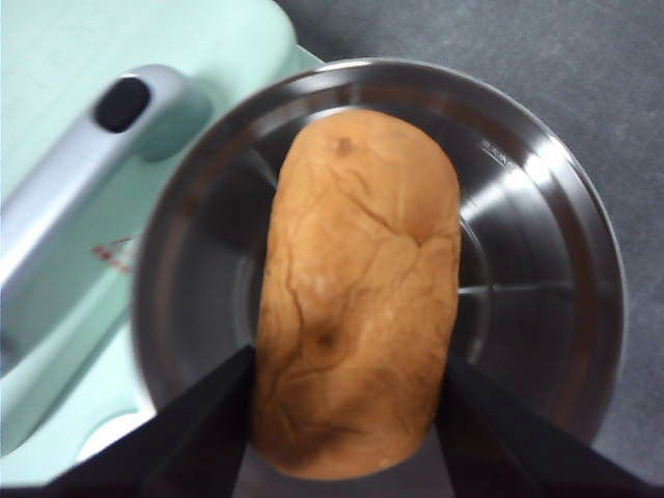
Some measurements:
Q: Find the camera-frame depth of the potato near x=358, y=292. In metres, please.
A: 0.098 m
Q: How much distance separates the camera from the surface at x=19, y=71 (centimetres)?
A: 20.5 cm
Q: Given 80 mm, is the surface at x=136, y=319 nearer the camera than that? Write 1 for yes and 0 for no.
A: 0
